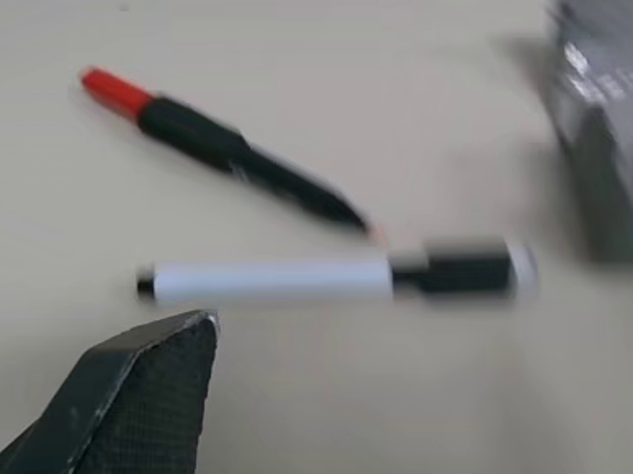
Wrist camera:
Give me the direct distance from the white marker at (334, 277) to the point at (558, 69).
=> 11.2 cm
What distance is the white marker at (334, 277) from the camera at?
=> 17.8 cm
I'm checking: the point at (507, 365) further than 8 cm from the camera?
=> Yes
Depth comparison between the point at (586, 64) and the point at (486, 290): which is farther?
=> The point at (586, 64)
